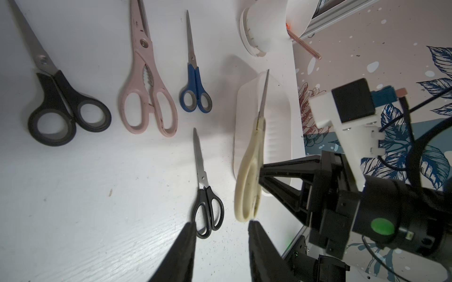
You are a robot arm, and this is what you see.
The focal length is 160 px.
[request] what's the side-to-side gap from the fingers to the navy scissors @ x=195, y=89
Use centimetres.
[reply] 4.8 centimeters left
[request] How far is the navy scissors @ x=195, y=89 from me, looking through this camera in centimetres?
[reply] approx. 27.4 centimeters
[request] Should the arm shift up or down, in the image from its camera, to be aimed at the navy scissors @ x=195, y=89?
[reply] up
